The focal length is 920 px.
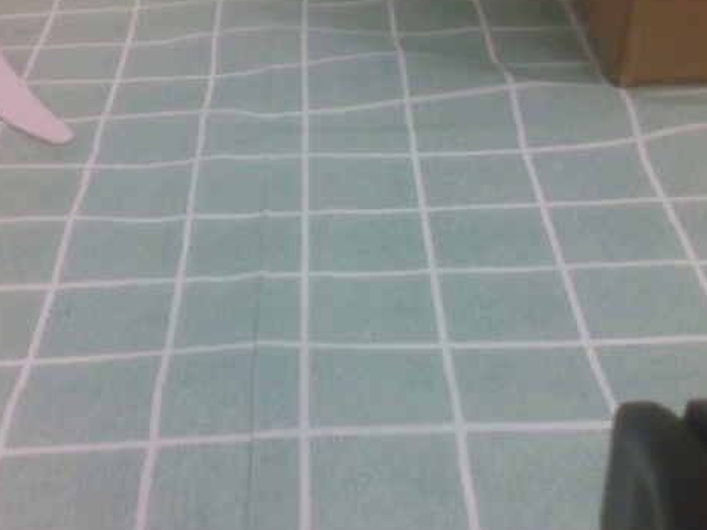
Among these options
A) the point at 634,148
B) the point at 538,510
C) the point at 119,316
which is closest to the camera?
the point at 538,510

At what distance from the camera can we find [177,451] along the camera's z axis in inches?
10.92

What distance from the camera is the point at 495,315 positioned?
12.55 inches

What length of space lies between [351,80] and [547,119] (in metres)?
0.10

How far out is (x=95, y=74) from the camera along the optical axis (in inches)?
18.08

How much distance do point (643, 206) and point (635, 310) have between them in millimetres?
60

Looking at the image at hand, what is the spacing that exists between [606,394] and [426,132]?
0.527ft

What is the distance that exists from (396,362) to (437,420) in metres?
0.03

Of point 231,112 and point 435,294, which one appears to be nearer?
point 435,294

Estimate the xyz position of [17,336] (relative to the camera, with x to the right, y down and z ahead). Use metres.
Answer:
(-0.117, 0.025, 0.319)

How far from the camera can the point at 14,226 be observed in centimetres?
36.7

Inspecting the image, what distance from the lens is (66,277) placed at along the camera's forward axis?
34.2 cm

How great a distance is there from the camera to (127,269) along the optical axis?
1.127ft

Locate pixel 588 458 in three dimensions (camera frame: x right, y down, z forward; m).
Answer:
(0.068, 0.057, 0.271)

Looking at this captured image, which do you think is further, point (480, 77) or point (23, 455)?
point (480, 77)

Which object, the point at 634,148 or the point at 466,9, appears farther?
the point at 466,9

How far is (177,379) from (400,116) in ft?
0.58

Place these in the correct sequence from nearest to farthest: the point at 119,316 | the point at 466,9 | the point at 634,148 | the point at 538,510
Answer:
the point at 538,510, the point at 119,316, the point at 634,148, the point at 466,9

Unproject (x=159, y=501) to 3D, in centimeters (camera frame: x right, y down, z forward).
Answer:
(-5.6, 6.8, 26.3)

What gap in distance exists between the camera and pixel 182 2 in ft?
1.70

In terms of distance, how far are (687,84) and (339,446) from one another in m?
0.25

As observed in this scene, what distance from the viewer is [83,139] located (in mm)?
414

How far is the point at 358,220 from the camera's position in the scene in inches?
14.22
